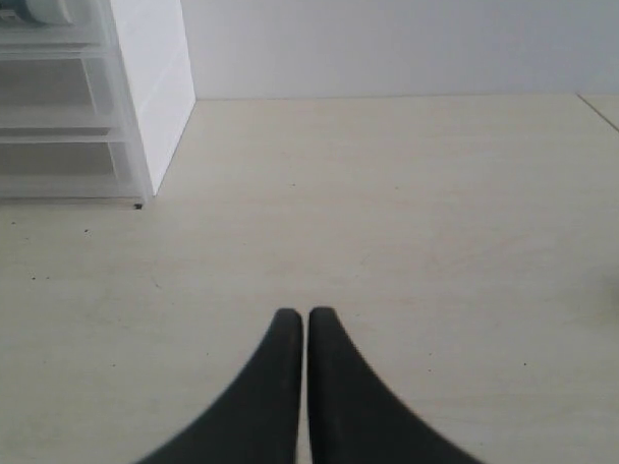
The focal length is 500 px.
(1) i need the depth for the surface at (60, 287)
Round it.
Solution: Its depth is about 39 centimeters.
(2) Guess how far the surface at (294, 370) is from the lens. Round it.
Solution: That's 9 centimeters.
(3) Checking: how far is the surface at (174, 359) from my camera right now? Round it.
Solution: It's 33 centimeters away.
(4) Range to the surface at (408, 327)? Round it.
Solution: The depth is 35 centimeters.
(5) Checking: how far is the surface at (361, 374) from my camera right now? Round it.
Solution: It's 9 centimeters away.
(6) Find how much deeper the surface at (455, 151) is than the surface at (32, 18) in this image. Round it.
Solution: The surface at (455, 151) is farther by 18 centimeters.
